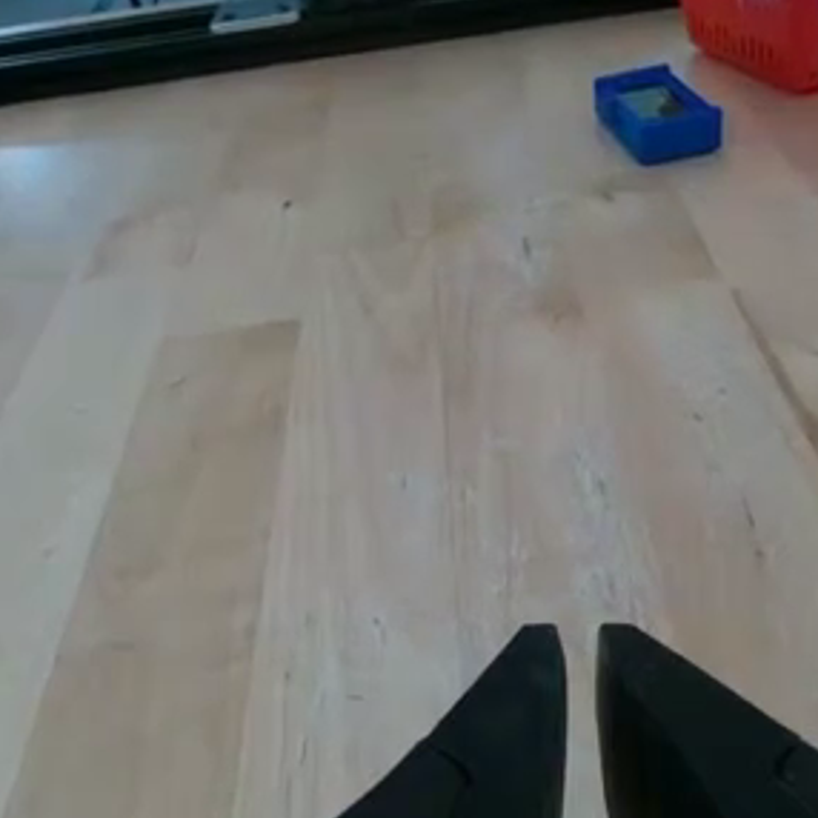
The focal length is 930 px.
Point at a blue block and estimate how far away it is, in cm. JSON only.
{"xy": [659, 115], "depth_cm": 37.6}
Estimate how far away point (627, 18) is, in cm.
50.6
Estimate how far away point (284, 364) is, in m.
0.292
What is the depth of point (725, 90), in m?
0.417
